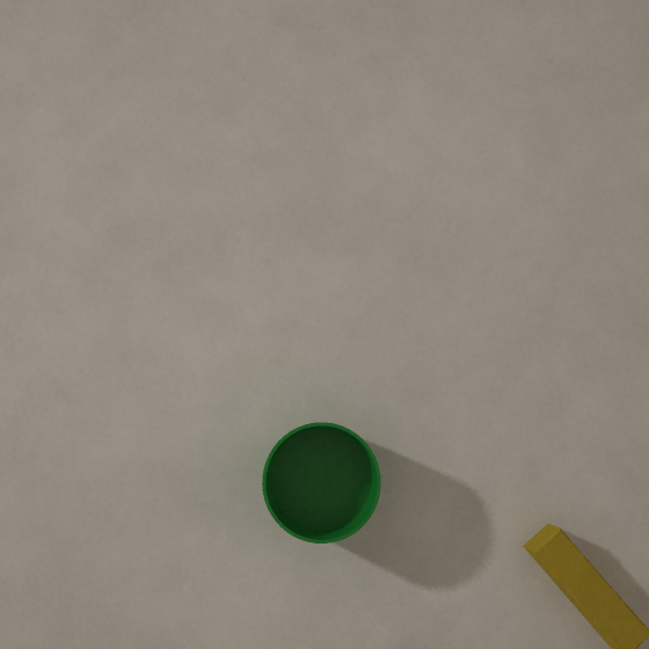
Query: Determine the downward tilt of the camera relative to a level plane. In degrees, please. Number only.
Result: 81
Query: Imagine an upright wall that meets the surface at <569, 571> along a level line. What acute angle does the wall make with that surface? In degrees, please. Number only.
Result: 90
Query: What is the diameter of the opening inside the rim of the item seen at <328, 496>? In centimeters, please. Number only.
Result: 4.6
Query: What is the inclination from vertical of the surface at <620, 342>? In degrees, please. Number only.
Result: 90
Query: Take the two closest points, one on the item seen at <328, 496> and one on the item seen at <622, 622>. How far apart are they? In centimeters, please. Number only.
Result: 7.2
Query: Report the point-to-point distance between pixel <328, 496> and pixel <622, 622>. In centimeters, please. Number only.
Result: 13.6
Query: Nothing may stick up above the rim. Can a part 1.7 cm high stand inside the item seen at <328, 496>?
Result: Yes.
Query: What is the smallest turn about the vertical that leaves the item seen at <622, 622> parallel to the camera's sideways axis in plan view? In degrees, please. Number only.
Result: 50
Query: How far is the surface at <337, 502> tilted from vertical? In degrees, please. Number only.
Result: 90
